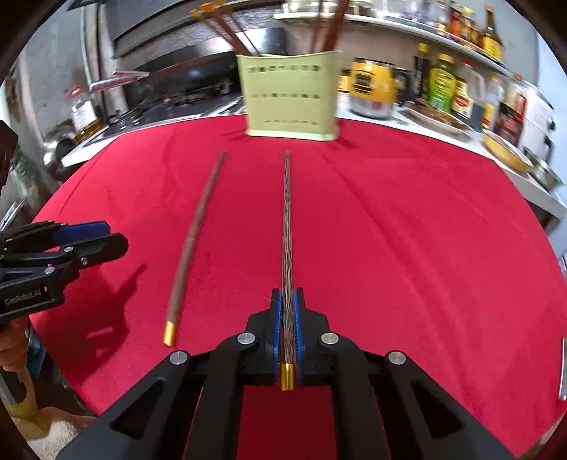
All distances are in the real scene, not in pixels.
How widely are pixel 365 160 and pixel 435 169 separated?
0.11 meters

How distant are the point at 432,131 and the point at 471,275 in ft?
1.34

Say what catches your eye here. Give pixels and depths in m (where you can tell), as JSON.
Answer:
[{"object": "gold cap", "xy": [287, 377]}, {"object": "pale green perforated utensil holder", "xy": [291, 99], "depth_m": 0.252}]

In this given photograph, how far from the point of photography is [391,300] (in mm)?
128

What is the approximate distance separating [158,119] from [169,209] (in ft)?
1.63

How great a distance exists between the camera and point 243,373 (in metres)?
0.06

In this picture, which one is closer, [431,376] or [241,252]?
[431,376]

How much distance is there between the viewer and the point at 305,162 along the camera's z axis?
24.4 centimetres

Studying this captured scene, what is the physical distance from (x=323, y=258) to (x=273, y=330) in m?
0.08

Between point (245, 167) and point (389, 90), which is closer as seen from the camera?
point (245, 167)

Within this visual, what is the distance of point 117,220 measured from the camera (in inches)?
7.75

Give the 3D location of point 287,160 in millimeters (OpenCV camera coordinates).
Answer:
(2, -96, 245)

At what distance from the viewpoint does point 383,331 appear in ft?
0.38

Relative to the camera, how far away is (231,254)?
6.29 inches

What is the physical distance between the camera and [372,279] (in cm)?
14.0

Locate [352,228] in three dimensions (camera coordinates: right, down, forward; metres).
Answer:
(0.054, -0.011, 0.172)

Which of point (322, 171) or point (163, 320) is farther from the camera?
point (322, 171)

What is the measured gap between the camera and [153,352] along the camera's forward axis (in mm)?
109
